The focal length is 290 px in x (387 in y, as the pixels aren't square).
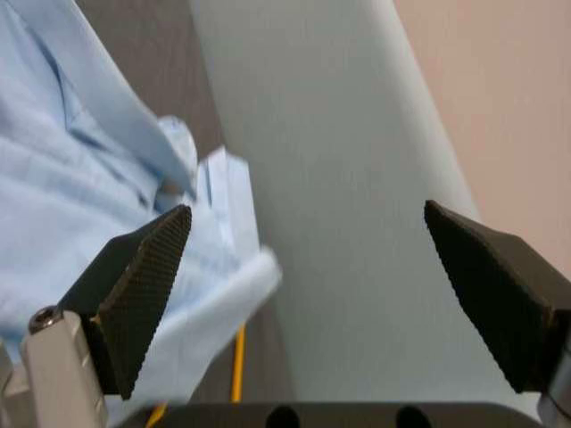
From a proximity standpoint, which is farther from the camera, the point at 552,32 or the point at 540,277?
the point at 552,32

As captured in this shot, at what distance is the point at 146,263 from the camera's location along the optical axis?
0.086 metres

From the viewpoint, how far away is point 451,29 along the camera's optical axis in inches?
20.95

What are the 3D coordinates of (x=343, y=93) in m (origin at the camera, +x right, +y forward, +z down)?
(0.100, 0.484, -0.155)

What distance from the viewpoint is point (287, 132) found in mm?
521

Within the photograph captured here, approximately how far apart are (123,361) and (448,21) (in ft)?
2.136

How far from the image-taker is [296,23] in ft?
1.706

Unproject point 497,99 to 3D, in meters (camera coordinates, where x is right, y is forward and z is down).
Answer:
(0.373, 0.498, -0.153)

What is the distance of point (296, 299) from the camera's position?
1.664 feet

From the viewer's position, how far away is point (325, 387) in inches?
18.94

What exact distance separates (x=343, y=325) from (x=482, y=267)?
0.406 m

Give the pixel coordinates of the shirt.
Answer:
(90, 179)

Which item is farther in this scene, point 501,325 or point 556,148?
point 556,148

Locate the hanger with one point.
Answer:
(238, 366)

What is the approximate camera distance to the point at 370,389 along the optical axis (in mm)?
452

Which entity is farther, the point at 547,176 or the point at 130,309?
the point at 547,176

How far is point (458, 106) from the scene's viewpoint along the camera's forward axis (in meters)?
0.528

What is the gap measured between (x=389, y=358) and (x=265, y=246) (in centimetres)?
25.0

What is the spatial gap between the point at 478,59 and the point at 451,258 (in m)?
0.547
